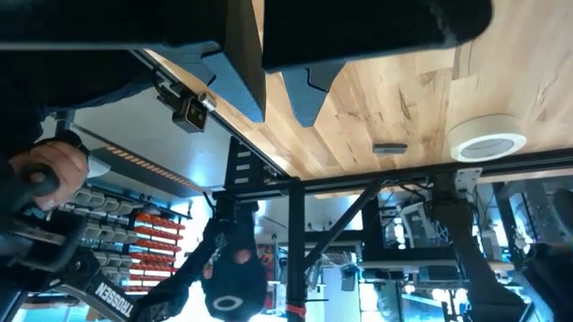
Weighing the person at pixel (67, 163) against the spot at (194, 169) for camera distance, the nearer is the person at pixel (67, 163).
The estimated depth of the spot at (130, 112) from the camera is 1855 millimetres.
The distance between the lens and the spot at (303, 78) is 71 millimetres.
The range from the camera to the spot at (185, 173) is 2843 millimetres.
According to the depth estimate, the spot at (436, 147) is 596 millimetres from the camera.
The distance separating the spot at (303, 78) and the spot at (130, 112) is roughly 2060 millimetres.
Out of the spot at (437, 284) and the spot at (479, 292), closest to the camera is the spot at (479, 292).
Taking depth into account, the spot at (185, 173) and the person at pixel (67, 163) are 2642 millimetres apart.
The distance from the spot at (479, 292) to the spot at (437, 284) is 779 millimetres.
